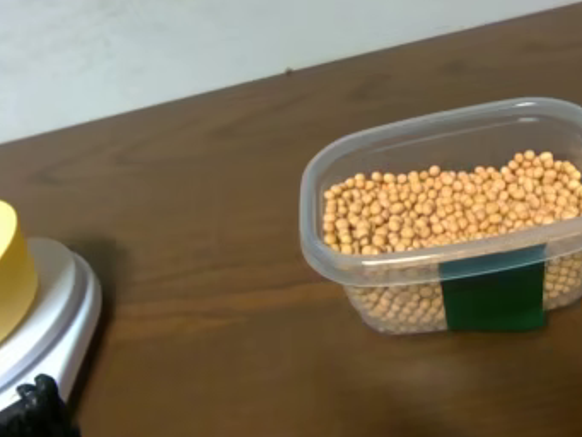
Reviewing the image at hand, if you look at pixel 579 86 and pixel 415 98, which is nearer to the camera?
pixel 579 86

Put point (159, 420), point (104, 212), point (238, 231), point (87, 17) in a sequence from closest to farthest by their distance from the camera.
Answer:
point (159, 420), point (238, 231), point (104, 212), point (87, 17)

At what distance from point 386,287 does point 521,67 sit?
32.0cm

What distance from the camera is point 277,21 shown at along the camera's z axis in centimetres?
57.5

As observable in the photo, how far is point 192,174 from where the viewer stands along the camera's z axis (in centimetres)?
49.5

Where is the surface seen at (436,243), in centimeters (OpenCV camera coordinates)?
(7.5, 1.3, 28.1)

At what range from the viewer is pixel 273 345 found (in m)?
0.318

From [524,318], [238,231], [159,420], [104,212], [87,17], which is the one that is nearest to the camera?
[524,318]

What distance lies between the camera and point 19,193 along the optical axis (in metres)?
0.558

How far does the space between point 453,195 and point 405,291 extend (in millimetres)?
78

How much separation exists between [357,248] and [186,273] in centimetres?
15.8

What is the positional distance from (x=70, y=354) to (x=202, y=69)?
0.370 meters

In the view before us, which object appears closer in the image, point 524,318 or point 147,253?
point 524,318

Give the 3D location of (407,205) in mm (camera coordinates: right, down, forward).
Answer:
(66, -7, 309)

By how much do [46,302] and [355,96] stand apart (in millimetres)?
322

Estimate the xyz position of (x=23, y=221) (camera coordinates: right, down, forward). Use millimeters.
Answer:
(-239, 2, 512)

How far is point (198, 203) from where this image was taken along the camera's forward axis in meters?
0.455

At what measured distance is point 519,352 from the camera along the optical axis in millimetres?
268

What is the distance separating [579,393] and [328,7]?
44.6 centimetres

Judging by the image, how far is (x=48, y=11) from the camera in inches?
22.71

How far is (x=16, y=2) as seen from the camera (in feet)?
1.878

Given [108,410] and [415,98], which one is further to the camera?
[415,98]

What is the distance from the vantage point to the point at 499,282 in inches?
9.72
